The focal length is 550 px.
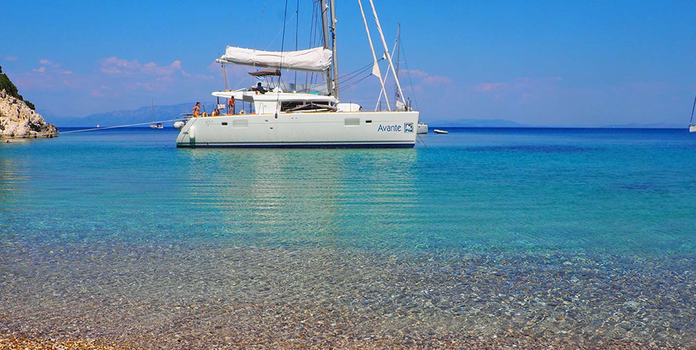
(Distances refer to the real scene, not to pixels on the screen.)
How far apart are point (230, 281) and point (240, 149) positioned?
26883mm

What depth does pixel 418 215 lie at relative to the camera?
9742 millimetres

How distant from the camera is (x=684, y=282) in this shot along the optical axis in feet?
18.1

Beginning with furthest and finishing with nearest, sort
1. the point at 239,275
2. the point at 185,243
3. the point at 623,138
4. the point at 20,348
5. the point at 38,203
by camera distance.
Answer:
the point at 623,138 → the point at 38,203 → the point at 185,243 → the point at 239,275 → the point at 20,348

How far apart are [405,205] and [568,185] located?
6613mm

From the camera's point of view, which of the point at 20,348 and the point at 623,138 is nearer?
the point at 20,348

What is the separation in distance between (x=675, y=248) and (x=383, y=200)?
5.86m

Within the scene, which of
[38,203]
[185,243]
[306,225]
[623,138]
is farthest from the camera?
[623,138]

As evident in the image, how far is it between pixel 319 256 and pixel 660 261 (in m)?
4.02

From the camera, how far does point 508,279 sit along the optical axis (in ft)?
18.4

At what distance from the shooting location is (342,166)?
2069 cm

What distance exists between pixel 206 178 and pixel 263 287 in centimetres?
1183

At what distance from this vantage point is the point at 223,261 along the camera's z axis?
6.27 meters

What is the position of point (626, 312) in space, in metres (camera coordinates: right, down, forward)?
(2.35, 1.16, 4.61)

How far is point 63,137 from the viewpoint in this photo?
6181 centimetres

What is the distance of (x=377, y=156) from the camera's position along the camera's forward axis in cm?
2620

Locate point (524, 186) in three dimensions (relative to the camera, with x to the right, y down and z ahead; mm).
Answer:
(4847, 311, 14969)

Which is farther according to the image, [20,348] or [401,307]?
[401,307]

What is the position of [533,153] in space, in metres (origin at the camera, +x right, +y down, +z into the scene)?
(11.56, -1.32, 34.09)

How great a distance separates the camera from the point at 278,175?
17.6 m

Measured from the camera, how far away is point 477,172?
19297 millimetres

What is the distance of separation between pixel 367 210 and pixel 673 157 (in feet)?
86.7

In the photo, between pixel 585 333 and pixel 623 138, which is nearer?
pixel 585 333
